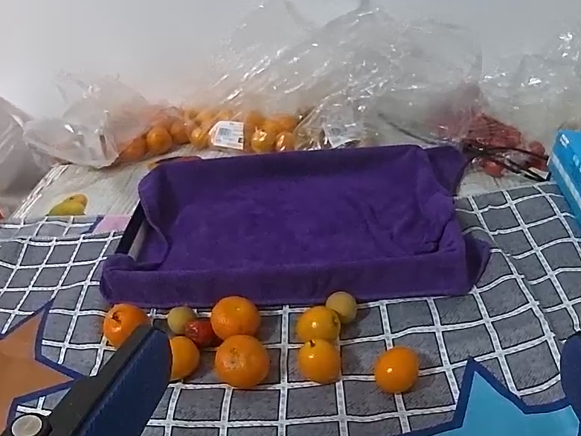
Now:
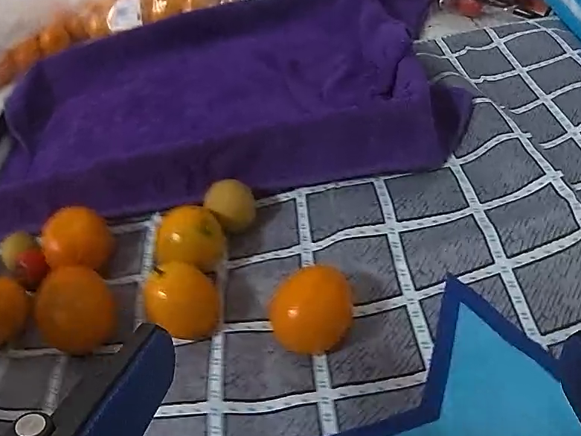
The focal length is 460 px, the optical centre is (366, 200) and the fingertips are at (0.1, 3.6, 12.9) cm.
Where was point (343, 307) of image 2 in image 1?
[414, 370]
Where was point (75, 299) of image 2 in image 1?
[249, 355]
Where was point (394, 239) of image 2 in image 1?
[439, 335]
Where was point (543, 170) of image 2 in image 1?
[528, 300]
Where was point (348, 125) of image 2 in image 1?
[413, 265]
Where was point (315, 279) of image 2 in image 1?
[401, 354]
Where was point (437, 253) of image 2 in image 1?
[463, 344]
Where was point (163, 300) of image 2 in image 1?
[311, 360]
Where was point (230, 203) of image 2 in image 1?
[345, 307]
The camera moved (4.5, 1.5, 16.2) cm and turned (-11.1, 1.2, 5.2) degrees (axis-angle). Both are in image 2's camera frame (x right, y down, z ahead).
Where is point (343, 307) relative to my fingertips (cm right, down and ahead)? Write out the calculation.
Match in image 1: (414, 370)
Lens distortion: too large to triangulate
Depth ≈ 17.0 cm
Right of the camera = (x - centre x) × depth / focal length = (343 - 366) × 17.0 / 460 = -0.8 cm
Down from the camera = (y - centre y) × depth / focal length = (307 - 200) × 17.0 / 460 = 4.0 cm
Offset = (right, down, depth) - fingertips = (-0.8, 4.0, 17.0) - (0.1, 3.6, 12.9) = (-0.9, 0.4, 4.1) cm
Between the fingers? no
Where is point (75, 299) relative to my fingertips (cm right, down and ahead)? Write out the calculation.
Match in image 1: (249, 355)
Lens distortion: too large to triangulate
Depth ≈ 17.1 cm
Right of the camera ≈ -12.9 cm
Down from the camera ≈ 4.4 cm
Offset = (right, down, depth) - fingertips = (-12.9, 4.4, 17.1) - (0.1, 3.6, 12.9) = (-13.0, 0.8, 4.2) cm
Between the fingers? no
